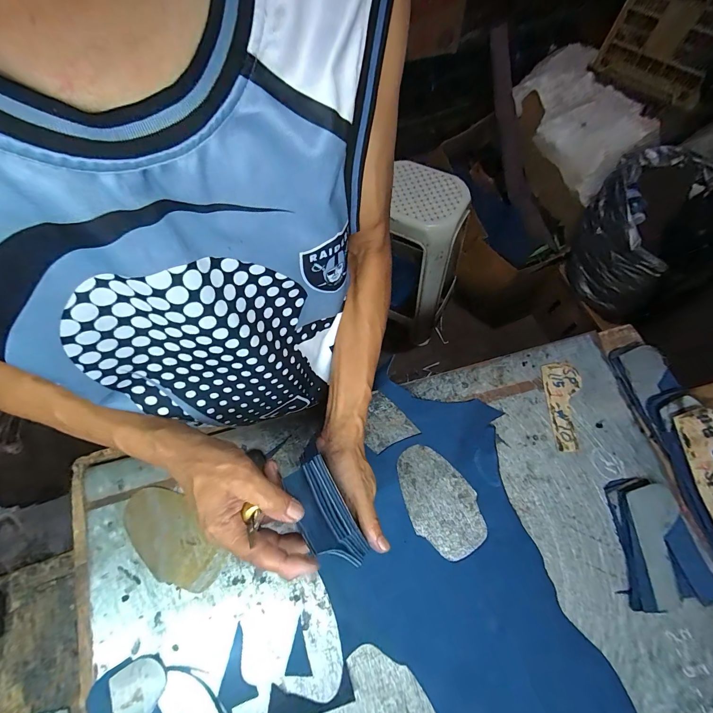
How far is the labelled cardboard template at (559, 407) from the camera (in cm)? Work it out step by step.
Edge pixels: (558, 362), (575, 452)
True span ≈ 13.4 cm
Span in the image = sqrt((575 - 558)^2 + (452 - 362)^2) = 92 px
Focal length ≈ 330 px
Depth = focal length * true span / span in the image = 330 * 13.4 / 92 = 48.1 cm
